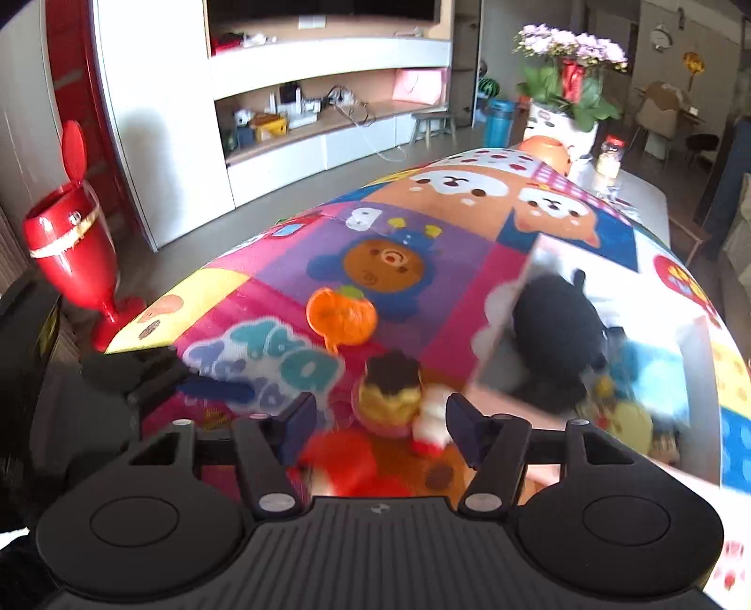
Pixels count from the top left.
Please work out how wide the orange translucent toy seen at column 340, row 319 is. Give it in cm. Around 5.5 centimetres, I'd say.
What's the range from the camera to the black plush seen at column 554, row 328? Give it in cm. 23.5 centimetres from the camera.
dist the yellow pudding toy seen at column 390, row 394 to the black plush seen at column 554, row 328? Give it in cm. Looks like 13.0 centimetres.
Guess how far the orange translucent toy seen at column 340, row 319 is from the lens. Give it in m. Around 0.285 metres.
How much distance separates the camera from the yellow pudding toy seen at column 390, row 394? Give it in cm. Around 21.8 centimetres.
